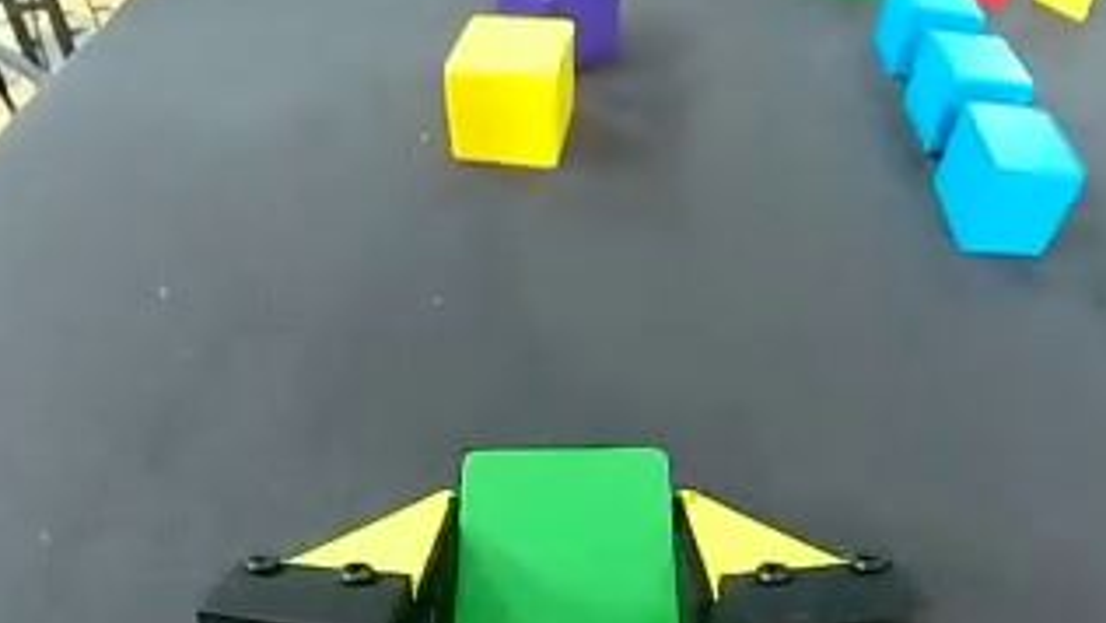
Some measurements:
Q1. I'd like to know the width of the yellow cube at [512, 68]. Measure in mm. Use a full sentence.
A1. To fit around the yellow cube at [512, 68], the fingers should spread 33 mm.

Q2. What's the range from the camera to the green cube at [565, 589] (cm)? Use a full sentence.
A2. The green cube at [565, 589] is at a depth of 8.6 cm.

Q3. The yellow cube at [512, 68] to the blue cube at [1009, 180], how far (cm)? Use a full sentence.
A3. Taking depth into account, the yellow cube at [512, 68] and the blue cube at [1009, 180] are 13.1 cm apart.

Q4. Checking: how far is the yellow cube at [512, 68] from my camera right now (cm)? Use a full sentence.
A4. Measured from the camera, the yellow cube at [512, 68] is 18.5 cm away.

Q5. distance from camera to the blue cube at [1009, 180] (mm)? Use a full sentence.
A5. In camera coordinates, the blue cube at [1009, 180] has a depth of 168 mm.

